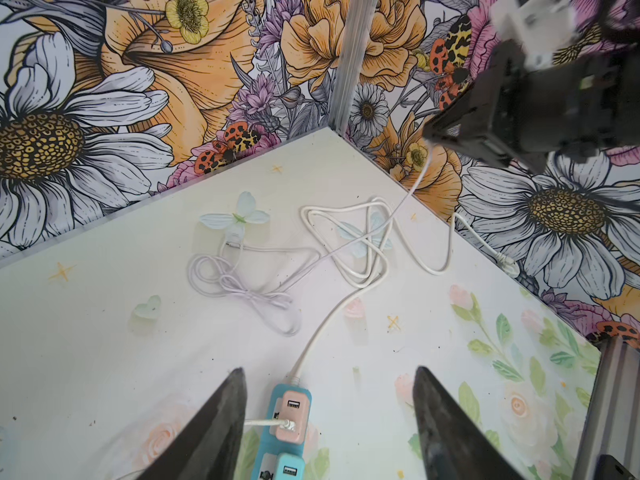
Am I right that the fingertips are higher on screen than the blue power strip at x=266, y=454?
yes
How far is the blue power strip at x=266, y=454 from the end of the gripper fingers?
26.8cm
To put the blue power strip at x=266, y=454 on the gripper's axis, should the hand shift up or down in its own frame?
down
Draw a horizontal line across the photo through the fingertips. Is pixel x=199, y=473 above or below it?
below
